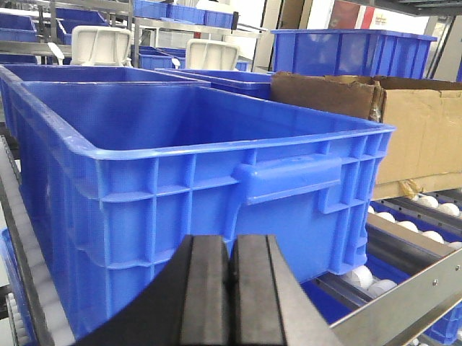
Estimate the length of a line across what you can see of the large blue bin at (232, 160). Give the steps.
Real size: about 46.2 cm
Edge pixels: (25, 205), (392, 127)
Size in pixels = sqrt((392 - 25)^2 + (205 - 127)^2) = 375 px
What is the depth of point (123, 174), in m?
0.218
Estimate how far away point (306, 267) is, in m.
0.363
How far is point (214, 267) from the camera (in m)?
0.091
